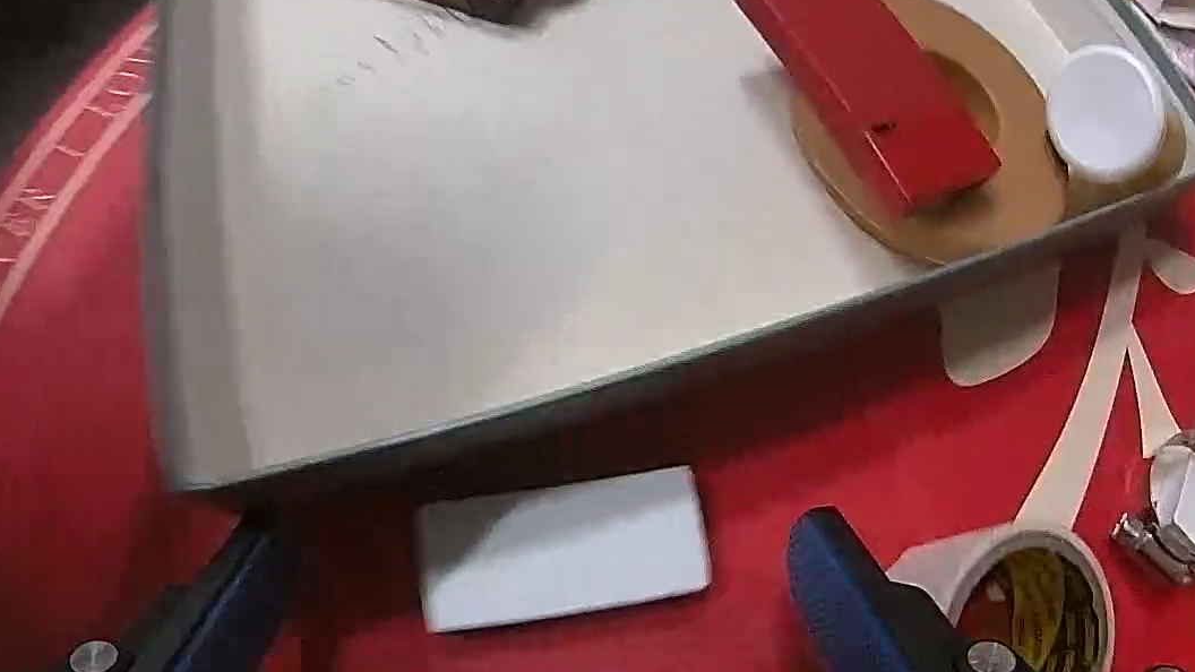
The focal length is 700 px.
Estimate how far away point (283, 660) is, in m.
0.116
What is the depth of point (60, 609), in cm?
11.6
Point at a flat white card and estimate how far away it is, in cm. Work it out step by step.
Pixel: (565, 546)
Opposite edges: (419, 573), (706, 529)
Span in the image = √((706 - 419)² + (573 - 529)²) = 290 px
True span ≈ 5.1 cm
Distance = focal length · true span / span in the image = 700 · 5.1 / 290 = 12.3 cm
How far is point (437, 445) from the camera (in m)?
0.107
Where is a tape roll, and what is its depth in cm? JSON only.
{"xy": [1033, 606], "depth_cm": 11.0}
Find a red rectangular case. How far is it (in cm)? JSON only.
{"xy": [871, 93], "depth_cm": 13.0}
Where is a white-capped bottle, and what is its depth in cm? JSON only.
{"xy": [1102, 112], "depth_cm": 12.3}
